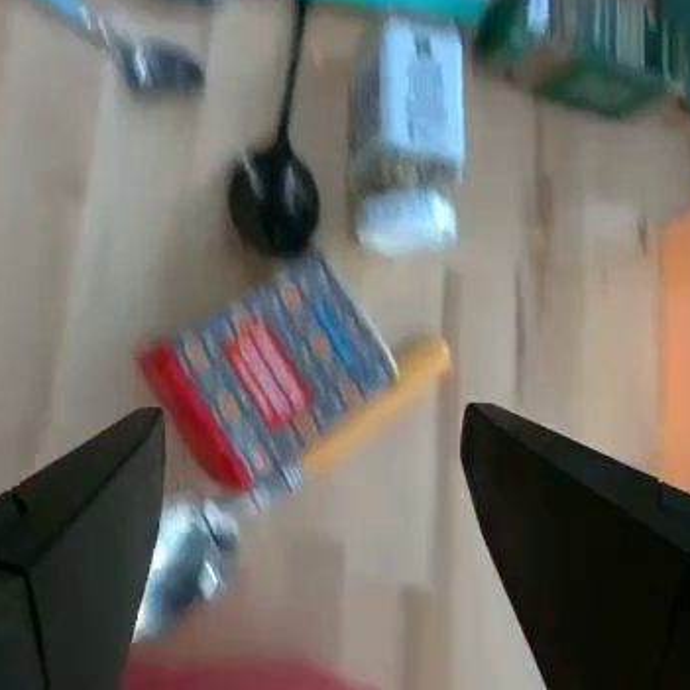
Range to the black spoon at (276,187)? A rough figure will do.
About 28 centimetres from the camera.
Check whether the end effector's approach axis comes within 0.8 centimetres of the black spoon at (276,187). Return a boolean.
false
